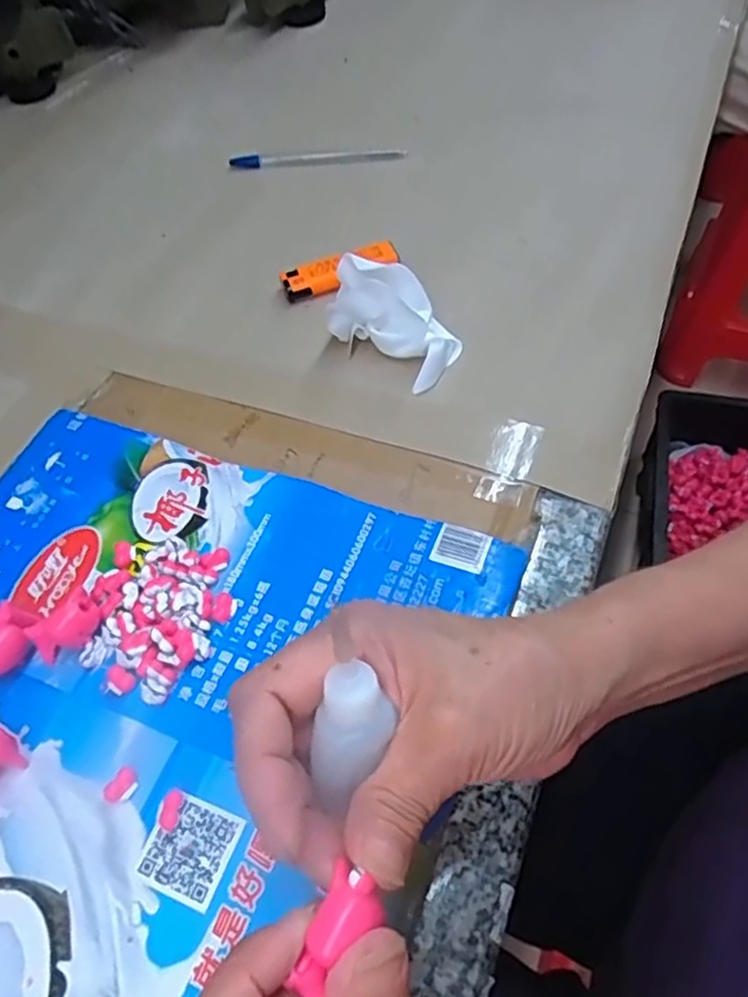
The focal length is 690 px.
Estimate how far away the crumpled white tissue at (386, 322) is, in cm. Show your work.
Opposite edges: (339, 264), (462, 352)
Real size across the view: about 9.1 cm
Size in pixels = sqrt((462 - 339)^2 + (352 - 264)^2) = 151 px
Depth = focal length * real size / size in pixels = 690 * 9.1 / 151 = 41.6 cm
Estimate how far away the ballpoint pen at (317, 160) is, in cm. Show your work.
Opposite edges: (228, 163), (405, 152)
Real size across the view: about 14.6 cm
Size in pixels = sqrt((405 - 228)^2 + (163 - 152)^2) = 177 px
Depth = focal length * real size / size in pixels = 690 * 14.6 / 177 = 56.9 cm
